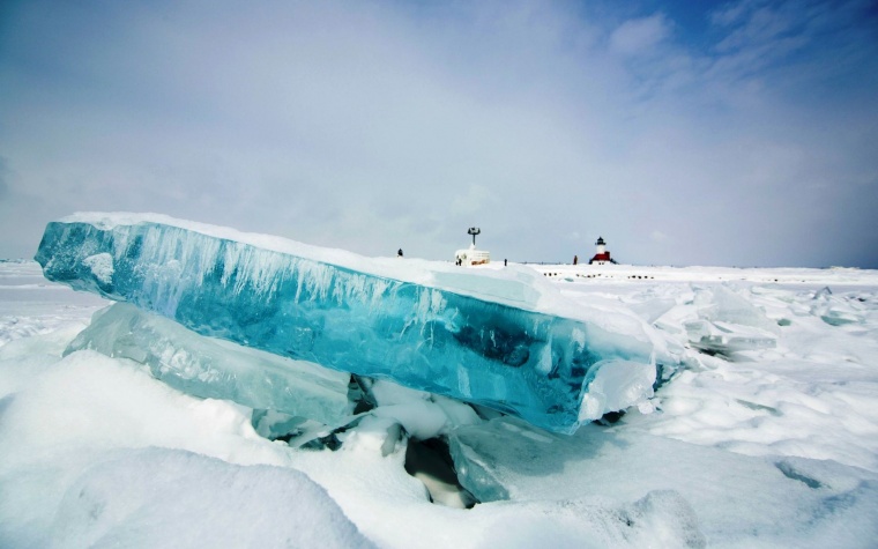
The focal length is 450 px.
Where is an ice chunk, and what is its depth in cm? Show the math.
Pixel: (346, 311)
Edges: (45, 242), (650, 362)
Size in the image = √((650 - 45)² + (362 - 242)²) = 617 px
True size ≈ 150.0 cm
Distance = focal length × true size / size in the image = 450 × 150.0 / 617 = 109.4 cm
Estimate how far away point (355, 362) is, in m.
1.096
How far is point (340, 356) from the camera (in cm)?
109.7
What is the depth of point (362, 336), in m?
1.091
